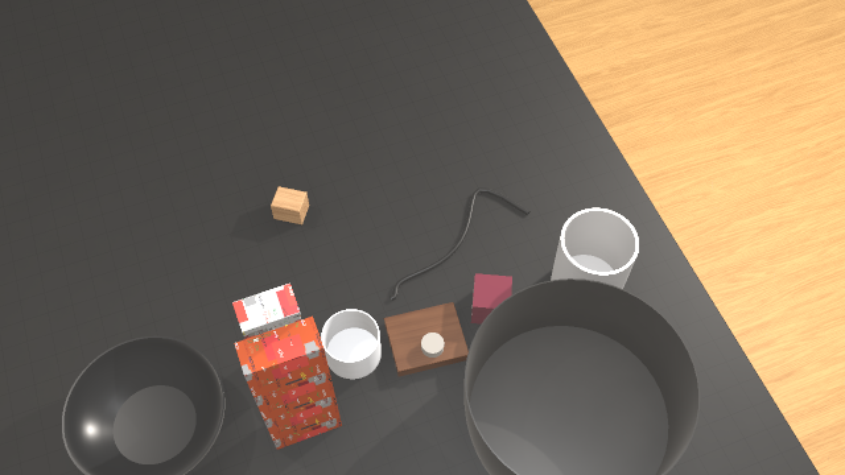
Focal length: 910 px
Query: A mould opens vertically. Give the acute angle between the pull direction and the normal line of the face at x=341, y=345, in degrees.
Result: 0
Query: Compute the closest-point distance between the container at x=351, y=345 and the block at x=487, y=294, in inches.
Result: 4.1
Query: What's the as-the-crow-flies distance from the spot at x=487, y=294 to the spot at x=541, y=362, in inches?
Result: 3.7
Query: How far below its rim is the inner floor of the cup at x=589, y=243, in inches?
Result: 3.6
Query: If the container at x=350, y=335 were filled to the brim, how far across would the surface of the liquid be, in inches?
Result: 2.3
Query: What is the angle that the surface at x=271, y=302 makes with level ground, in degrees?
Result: 14
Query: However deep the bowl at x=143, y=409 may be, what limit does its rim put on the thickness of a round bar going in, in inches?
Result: 6.2
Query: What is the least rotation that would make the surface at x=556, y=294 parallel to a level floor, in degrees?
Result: 88
